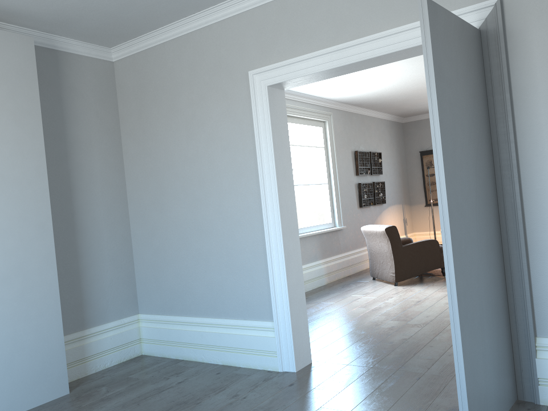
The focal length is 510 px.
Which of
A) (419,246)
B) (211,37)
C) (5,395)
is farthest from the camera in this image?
(419,246)

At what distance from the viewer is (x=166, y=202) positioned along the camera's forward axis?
431cm

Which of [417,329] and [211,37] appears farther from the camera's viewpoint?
[417,329]

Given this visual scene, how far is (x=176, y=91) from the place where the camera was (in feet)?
13.7

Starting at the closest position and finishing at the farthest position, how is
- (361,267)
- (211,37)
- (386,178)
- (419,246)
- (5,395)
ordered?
(5,395) → (211,37) → (419,246) → (361,267) → (386,178)

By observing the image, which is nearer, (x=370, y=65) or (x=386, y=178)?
(x=370, y=65)

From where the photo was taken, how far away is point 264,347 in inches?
147

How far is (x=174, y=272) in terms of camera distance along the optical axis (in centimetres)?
431

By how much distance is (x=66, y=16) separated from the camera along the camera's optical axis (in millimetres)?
3724

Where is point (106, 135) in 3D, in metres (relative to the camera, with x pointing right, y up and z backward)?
(-1.48, 0.61, -4.47)

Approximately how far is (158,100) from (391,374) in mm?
2834

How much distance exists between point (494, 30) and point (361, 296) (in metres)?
3.99

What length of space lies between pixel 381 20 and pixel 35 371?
327cm

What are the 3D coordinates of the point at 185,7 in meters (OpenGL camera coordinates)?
(-0.66, 1.47, -3.76)

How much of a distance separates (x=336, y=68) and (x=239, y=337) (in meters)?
2.11

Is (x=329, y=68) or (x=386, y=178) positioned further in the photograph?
(x=386, y=178)

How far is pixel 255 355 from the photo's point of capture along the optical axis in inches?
150

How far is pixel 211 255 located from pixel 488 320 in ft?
7.20

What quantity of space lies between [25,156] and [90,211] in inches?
33.2

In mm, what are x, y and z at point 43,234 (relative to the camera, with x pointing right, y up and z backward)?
(-1646, -207, -3624)

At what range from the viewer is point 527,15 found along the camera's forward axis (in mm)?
2662

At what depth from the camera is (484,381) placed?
2.43 meters

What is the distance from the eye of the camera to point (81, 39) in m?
4.21
